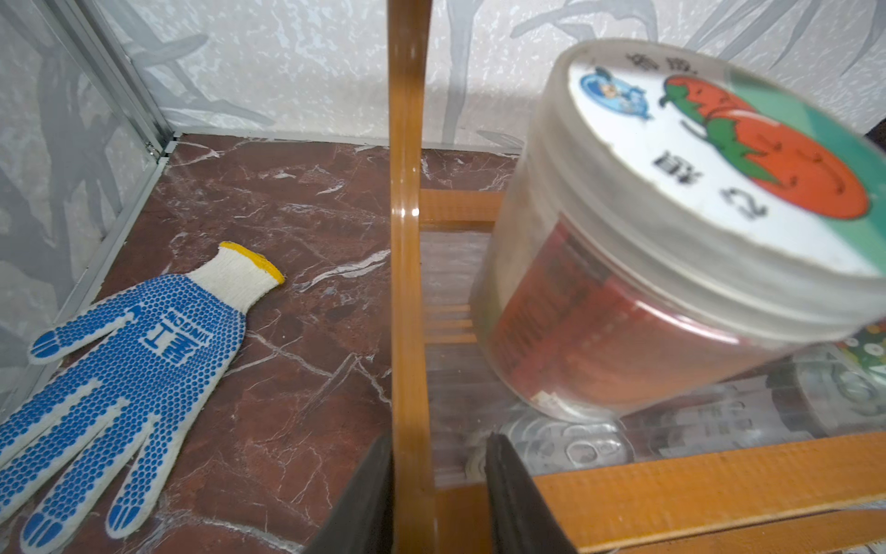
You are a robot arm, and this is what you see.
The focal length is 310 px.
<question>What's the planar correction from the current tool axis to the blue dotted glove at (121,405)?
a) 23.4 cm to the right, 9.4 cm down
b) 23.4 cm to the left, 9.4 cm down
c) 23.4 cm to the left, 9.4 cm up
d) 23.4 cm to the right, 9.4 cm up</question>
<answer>b</answer>
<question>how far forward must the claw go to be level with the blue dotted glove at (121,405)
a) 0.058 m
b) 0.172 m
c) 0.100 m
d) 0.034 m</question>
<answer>c</answer>
